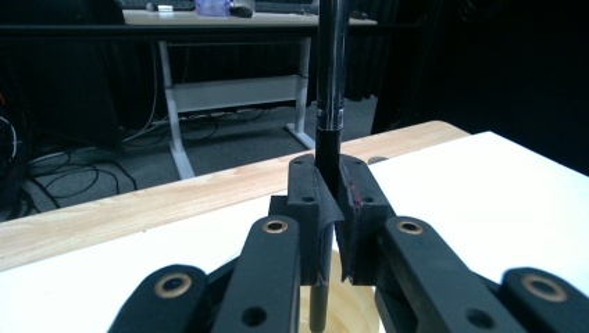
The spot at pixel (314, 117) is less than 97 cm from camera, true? No.
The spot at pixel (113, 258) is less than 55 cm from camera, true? Yes.
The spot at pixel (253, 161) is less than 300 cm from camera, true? Yes.
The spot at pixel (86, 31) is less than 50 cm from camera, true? No.
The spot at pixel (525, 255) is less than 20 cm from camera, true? No.
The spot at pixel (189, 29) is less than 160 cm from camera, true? Yes.
